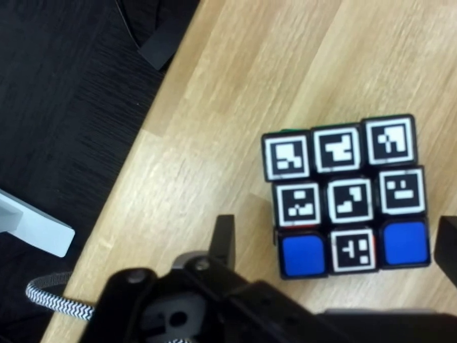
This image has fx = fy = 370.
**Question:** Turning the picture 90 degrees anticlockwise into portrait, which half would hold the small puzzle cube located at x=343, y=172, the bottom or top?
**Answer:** top

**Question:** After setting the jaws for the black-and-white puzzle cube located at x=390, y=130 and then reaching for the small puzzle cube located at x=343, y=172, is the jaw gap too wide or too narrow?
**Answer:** too narrow

